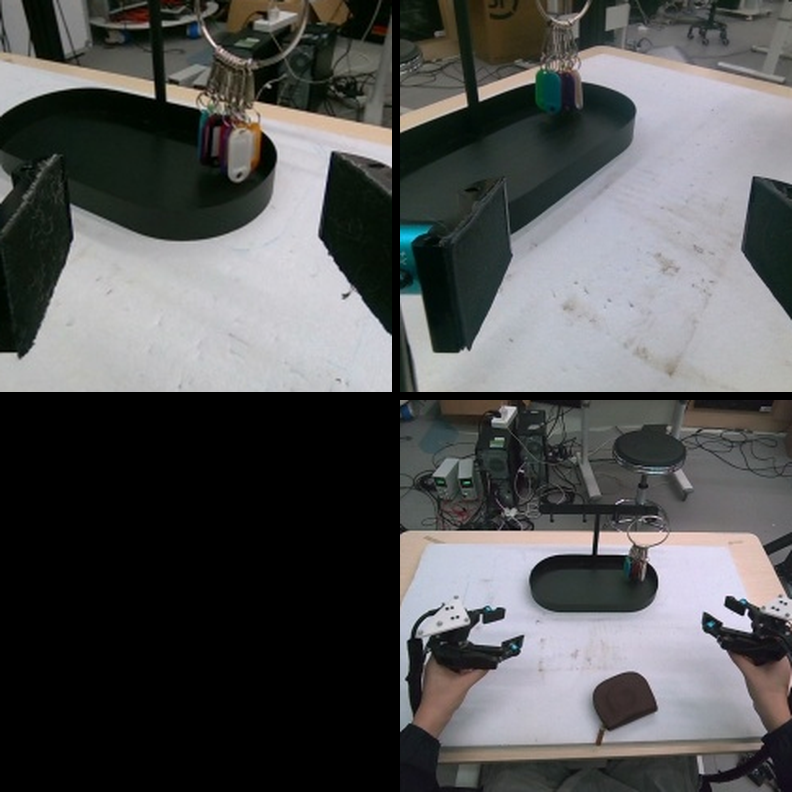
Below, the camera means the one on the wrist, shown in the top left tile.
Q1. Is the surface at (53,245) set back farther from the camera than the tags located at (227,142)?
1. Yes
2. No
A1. 2.

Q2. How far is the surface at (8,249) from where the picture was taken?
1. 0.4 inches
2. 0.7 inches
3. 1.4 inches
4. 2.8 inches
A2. 4.

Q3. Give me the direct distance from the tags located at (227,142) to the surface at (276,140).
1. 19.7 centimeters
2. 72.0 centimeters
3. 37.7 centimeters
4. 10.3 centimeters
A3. 4.

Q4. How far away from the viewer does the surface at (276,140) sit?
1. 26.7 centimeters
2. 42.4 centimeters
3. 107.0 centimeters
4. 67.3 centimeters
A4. 2.

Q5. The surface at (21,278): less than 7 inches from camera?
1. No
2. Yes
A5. 2.

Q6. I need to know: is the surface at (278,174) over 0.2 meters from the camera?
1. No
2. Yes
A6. 2.

